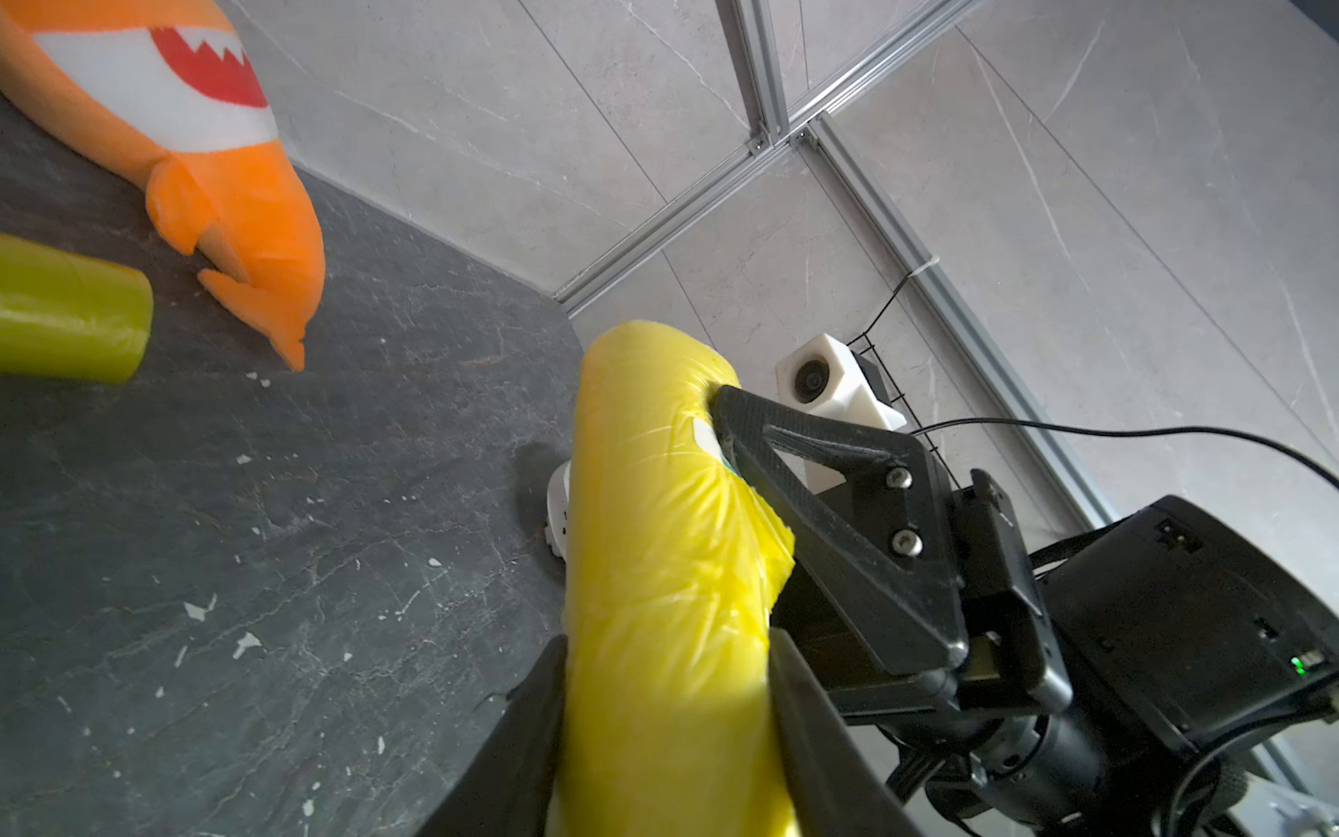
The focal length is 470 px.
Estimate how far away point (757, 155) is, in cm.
70.9
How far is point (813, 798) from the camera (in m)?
0.06
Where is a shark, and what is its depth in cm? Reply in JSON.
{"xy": [180, 144], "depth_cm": 24.6}
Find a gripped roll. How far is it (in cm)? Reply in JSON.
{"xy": [668, 579], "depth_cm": 8.2}
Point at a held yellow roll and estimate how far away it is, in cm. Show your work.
Position in the image: (651, 508)
Opposite edges: (568, 578), (786, 578)
Apparent span = 786 - 568 = 218 px
Real span ~ 4.5 cm
Distance = focal length * real span / apparent span = 470 * 4.5 / 218 = 9.7 cm
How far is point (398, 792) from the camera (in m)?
0.23
